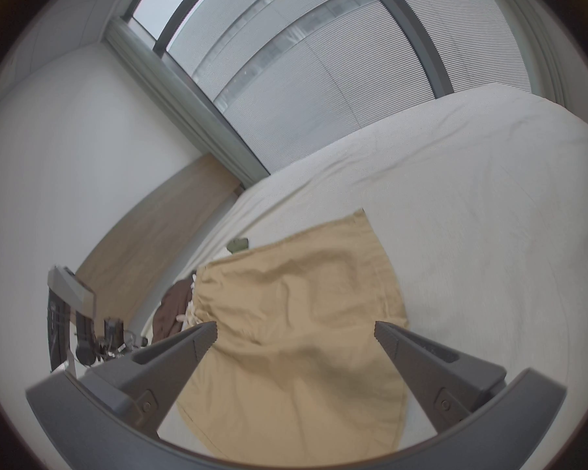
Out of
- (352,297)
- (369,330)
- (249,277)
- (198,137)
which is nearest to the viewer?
(369,330)

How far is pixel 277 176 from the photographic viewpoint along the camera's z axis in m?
1.098

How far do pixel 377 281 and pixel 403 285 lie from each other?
3.4 centimetres

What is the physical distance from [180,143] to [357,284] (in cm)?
160.0

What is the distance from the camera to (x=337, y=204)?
39.8 centimetres

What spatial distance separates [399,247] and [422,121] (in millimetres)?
589

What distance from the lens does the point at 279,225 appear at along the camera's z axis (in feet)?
1.679

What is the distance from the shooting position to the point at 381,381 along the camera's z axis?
0.110 meters

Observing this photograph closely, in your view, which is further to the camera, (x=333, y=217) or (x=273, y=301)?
(x=333, y=217)

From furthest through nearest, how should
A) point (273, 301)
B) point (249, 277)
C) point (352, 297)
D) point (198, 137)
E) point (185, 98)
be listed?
point (198, 137) → point (185, 98) → point (249, 277) → point (273, 301) → point (352, 297)

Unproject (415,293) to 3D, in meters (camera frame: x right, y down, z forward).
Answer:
(0.139, 0.066, 0.162)

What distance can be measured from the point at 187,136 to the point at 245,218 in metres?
1.069

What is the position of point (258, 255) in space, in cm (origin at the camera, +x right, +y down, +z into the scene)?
(-8.9, 5.0, 42.1)

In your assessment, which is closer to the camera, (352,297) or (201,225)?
(352,297)

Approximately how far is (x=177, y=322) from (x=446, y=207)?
2.256 feet

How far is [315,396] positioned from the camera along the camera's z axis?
141mm

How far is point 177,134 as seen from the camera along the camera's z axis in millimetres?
1121

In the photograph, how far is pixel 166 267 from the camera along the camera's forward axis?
0.835 m

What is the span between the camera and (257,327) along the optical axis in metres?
0.259

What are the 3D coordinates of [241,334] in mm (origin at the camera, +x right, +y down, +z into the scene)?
(-93, 174, 263)

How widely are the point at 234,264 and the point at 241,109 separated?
4.015 ft

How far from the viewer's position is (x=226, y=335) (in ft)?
0.904
